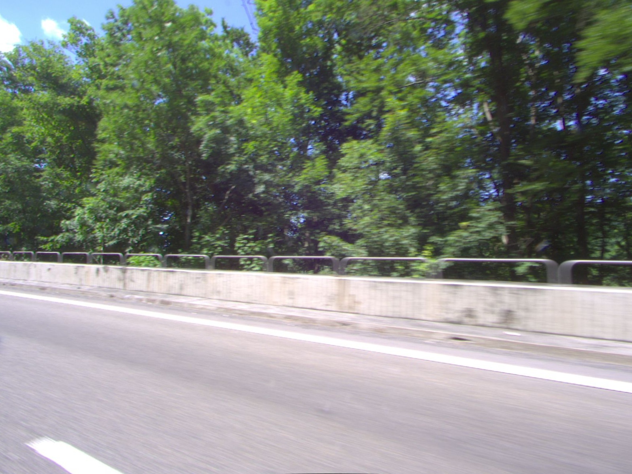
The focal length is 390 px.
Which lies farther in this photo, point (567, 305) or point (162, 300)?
point (162, 300)

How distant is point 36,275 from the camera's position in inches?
611

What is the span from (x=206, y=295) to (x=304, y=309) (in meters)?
3.25

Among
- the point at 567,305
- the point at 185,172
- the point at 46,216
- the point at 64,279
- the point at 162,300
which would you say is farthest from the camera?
the point at 46,216

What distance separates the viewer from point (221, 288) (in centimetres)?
993

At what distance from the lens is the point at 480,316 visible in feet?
20.9

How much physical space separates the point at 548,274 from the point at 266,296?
34.2 ft

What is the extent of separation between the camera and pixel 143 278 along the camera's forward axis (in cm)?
1179

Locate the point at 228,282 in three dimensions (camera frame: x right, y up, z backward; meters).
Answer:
(-2.16, -1.10, -9.76)

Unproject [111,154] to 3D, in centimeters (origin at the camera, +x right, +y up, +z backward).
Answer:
(-806, 314, -1571)

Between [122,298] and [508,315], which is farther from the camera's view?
[122,298]

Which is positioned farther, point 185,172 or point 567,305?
point 185,172

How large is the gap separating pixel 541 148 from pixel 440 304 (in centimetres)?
777

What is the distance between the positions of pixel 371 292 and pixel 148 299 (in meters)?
6.32

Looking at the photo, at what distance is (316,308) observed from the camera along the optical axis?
8.21 m

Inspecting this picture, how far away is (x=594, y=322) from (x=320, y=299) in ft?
15.7

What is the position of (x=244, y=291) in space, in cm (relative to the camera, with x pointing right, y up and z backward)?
(-173, -127, -946)

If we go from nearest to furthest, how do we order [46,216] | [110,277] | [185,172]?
1. [110,277]
2. [185,172]
3. [46,216]

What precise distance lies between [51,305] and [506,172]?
14.4m

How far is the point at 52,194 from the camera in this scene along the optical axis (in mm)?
24705

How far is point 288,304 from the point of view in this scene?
8653mm

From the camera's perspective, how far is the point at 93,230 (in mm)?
23729

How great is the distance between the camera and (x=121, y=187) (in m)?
21.1
